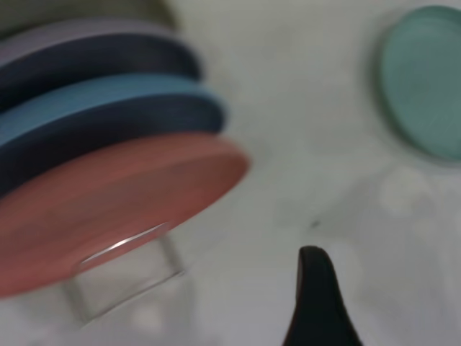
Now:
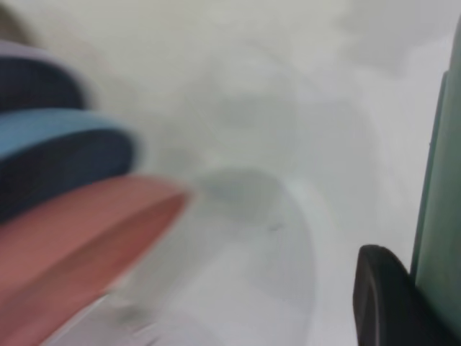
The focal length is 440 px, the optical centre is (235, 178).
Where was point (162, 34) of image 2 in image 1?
[254, 44]
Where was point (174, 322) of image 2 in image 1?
[209, 280]
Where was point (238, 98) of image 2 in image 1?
[305, 110]
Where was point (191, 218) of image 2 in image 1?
[242, 200]
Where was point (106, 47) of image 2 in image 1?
[206, 47]
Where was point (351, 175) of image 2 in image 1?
[393, 199]
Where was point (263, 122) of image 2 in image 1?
[323, 135]
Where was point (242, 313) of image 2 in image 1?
[266, 289]
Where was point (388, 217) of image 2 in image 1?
[421, 245]
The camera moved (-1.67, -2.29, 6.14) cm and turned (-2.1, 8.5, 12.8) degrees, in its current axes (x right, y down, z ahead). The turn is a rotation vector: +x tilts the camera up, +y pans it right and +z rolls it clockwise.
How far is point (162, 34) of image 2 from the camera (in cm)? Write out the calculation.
Same point in image 1: (254, 44)
Lens distortion: small
Corrected for the turn = (254, 44) rotated by (2.1, -8.5, -12.8) degrees = (156, 31)
Parallax in x = 156 - 162 = -6 px, too small to triangulate
Estimated depth ≈ 40.6 cm
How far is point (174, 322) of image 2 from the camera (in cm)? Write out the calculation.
Same point in image 1: (209, 280)
Lens distortion: small
Corrected for the turn = (209, 280) rotated by (2.1, -8.5, -12.8) degrees = (165, 275)
Parallax in y = 275 - 322 = -47 px
Pixels from centre = 275 - 178 = 97 px
Depth = (focal length · move down - pixels from centre · move ahead) / parallax = (440 · (-2.29) - 97 · 6.14) / (-47) = (-1007.6 - 595.58) / (-47) = -1603.18 / (-47) = 34.1 cm
